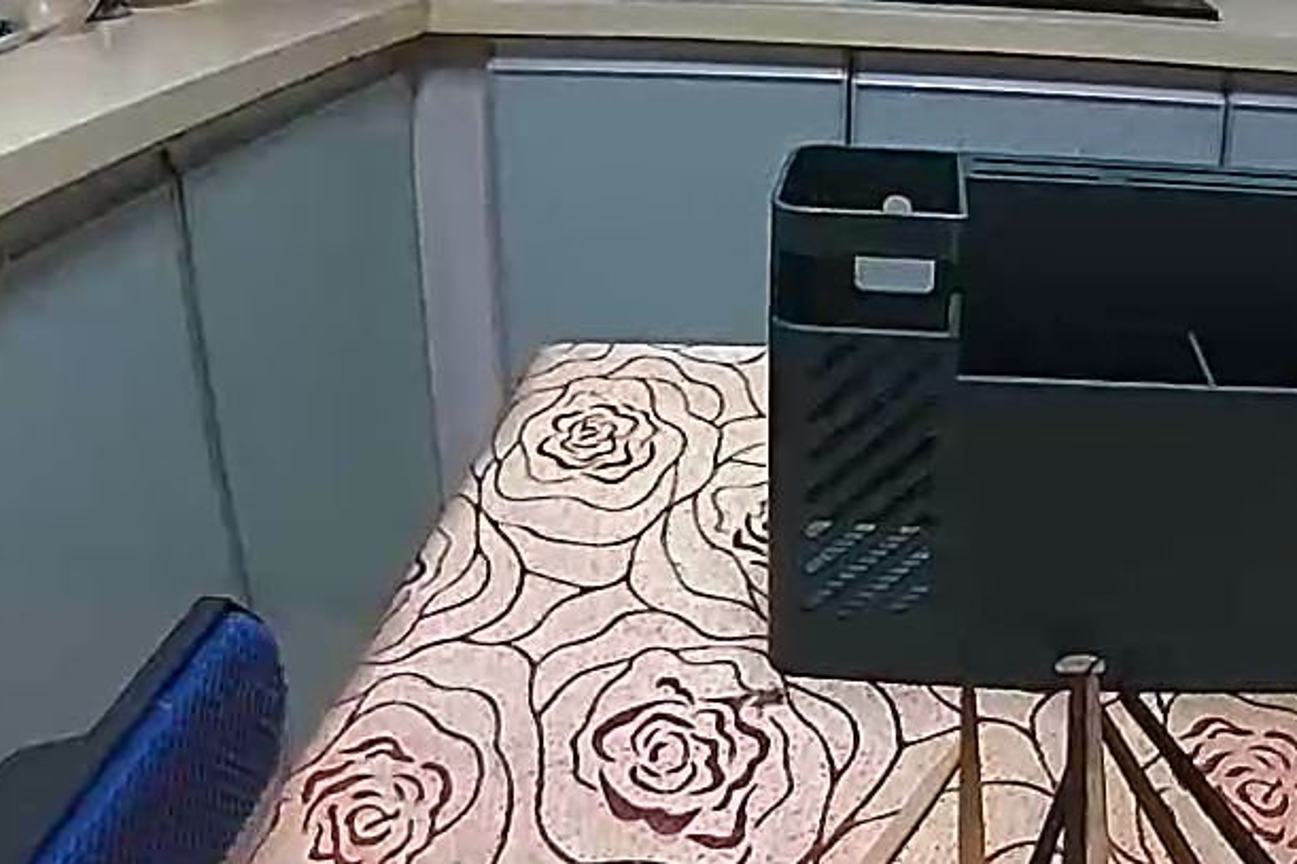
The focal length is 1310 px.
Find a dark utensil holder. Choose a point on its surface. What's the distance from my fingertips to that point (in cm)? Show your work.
Where the fingertips would meet: at (794, 596), depth ≈ 13.1 cm
Dark utensil holder: at (1066, 412), depth ≈ 38.6 cm
Forward = object depth − fingertip depth = 38.6 − 13.1 = 25.5 cm
Right of the fingertips ≈ 8.1 cm
Down from the fingertips ≈ 1.3 cm
Total distance = √(forward² + right² + down²) = √(25.5² + 8.1² + 1.3²) = 26.8 cm
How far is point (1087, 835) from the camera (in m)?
0.344
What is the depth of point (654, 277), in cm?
134.3
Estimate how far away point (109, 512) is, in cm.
80.0
